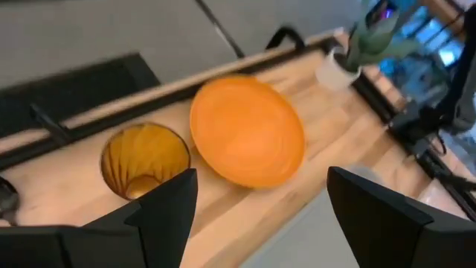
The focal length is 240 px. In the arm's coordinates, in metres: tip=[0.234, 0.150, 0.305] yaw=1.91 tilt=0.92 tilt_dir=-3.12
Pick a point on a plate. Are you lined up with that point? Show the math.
Plate: pixel (247, 129)
Spot straight below the gripper: (168, 243)
Gap right in the image ≈ 0.131 m
Gap up in the image ≈ 0.226 m
Image right, in the arm's axes = (cos(yaw), sin(yaw)) = (cos(1.91), sin(1.91)) = (-0.333, 0.943)
Image up, in the arm's axes = (-sin(yaw), cos(yaw)) = (-0.943, -0.333)
Move = gap right × image right + gap up × image up = 0.131 × (-0.333, 0.943) + 0.226 × (-0.943, -0.333) = (-0.257, 0.048) m
Goal = tip + move = (0.234, 0.150) + (-0.257, 0.048) = (-0.023, 0.198) m
Length of the move = √((-0.257)² + 0.048²) = 0.261 m
Lined up (within 0.02 m)? 0.261 ≥ 0.02, so no
